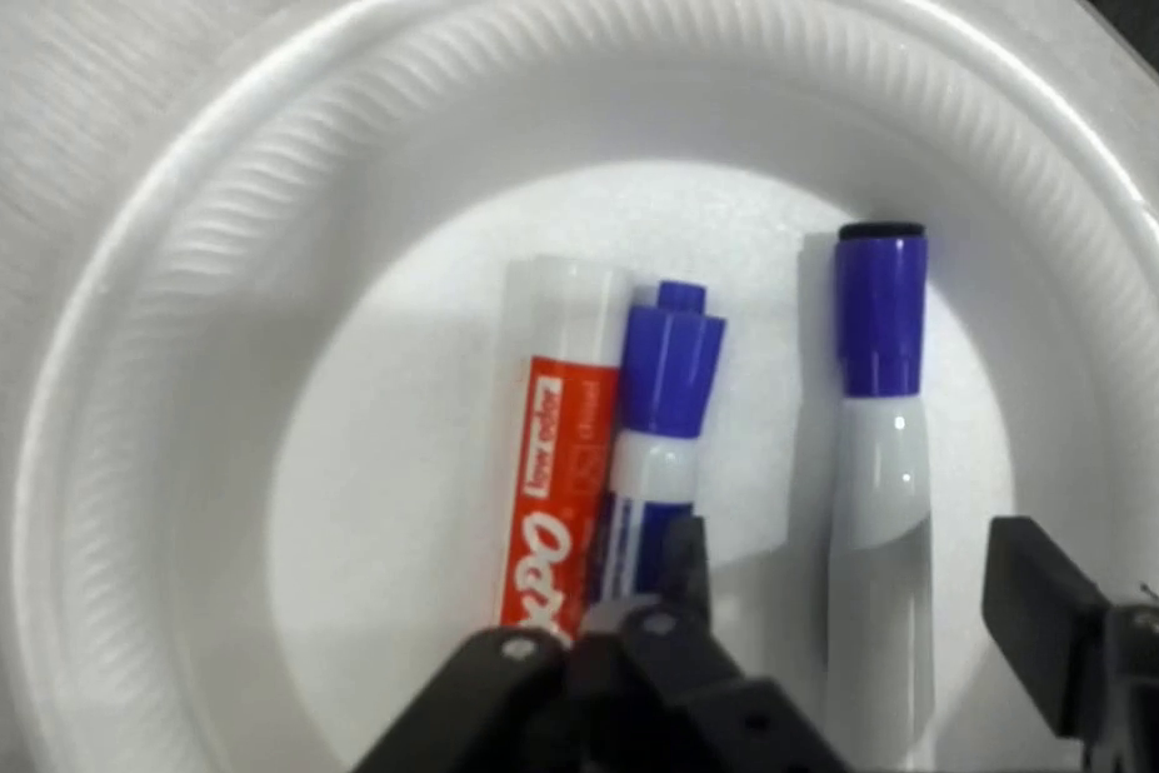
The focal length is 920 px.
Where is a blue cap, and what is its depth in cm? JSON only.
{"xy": [878, 248], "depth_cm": 17.1}
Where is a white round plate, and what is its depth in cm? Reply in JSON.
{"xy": [255, 514], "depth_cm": 16.8}
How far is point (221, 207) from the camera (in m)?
0.145
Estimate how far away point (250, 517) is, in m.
0.168
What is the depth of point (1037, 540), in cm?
15.1
